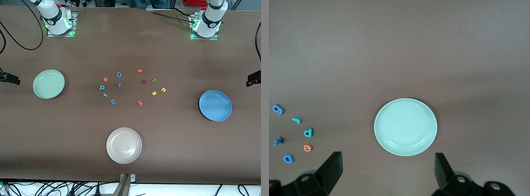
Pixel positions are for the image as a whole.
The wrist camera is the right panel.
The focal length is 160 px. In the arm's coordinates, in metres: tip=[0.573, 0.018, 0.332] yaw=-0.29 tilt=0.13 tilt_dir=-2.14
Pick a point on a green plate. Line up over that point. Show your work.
Green plate: pixel (405, 127)
Spot straight below the gripper: (399, 92)
Offset right in the picture ≈ 0.018 m
Offset up in the picture ≈ -0.116 m
Picture right, in the arm's axes = (cos(yaw), sin(yaw)) = (cos(-0.29), sin(-0.29)) = (0.958, -0.286)
Picture up, in the arm's axes = (-sin(yaw), cos(yaw)) = (0.286, 0.958)
Move = offset right * picture right + offset up * picture up = 0.018 * (0.958, -0.286) + (-0.116) * (0.286, 0.958) = (-0.016, -0.116) m
New position = tip + move = (0.573, 0.018) + (-0.016, -0.116) = (0.557, -0.098) m
Length of the move = sqrt((-0.016)^2 + (-0.116)^2) = 0.117 m
Lined up before the move (within 0.02 m)? 0.117 >= 0.02, so no
